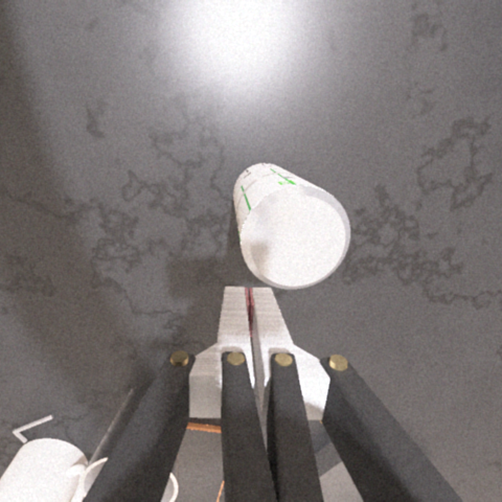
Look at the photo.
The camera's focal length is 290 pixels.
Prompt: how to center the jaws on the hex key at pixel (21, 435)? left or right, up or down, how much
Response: Adjust 10.4 inches left and 10.6 inches down.

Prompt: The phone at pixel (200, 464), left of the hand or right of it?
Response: Left, judging by the image.

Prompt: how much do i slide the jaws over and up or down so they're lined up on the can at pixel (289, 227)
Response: Correction is 0.8 inches right and 1.2 inches up.

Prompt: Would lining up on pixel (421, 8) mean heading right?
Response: yes

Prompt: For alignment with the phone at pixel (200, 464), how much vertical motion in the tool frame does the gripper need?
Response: Looks like 12.7 inches down.

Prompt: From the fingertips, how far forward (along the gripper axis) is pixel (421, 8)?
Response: That'd be 5.9 inches.

